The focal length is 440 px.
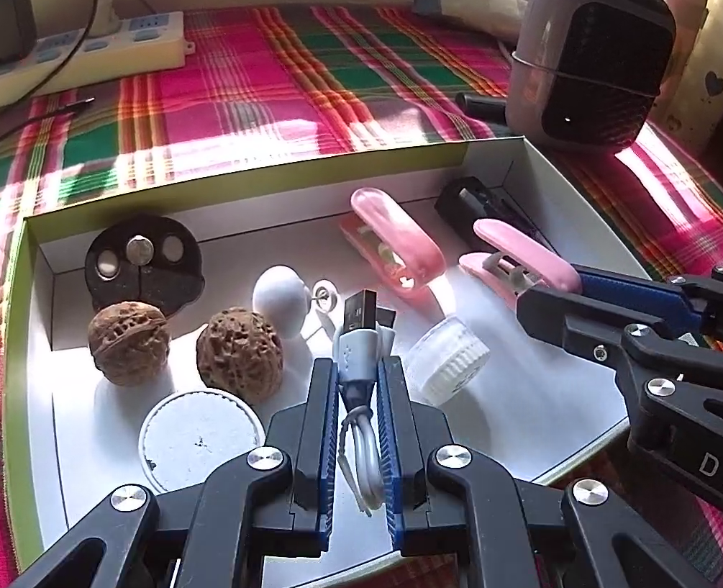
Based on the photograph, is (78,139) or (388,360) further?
(78,139)

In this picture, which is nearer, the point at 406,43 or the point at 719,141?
the point at 406,43

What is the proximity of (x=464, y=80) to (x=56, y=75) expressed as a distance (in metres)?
0.33

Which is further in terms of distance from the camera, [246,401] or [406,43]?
[406,43]

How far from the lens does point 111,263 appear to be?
14.7cm

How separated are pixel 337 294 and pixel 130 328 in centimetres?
7.7

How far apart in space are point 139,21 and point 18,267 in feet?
0.91

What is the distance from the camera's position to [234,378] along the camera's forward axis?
0.424 ft

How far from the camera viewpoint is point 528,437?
15.3 cm

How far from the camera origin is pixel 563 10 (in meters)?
0.20

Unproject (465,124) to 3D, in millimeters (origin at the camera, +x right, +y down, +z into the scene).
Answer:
(71, -113, 277)

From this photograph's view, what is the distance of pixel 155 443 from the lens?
102 mm

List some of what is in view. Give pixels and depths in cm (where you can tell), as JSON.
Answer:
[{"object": "white tray", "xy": [500, 415], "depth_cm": 15.7}, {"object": "plaid-covered desk", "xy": [284, 85], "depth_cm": 28.5}, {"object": "white USB cable", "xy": [358, 343]}]

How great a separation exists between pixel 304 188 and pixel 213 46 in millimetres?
233

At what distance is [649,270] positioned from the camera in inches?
8.74

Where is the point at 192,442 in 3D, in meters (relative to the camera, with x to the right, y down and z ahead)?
(-0.043, 0.039, 0.104)

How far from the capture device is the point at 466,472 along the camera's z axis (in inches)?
3.04

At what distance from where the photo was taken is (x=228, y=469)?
0.08 meters
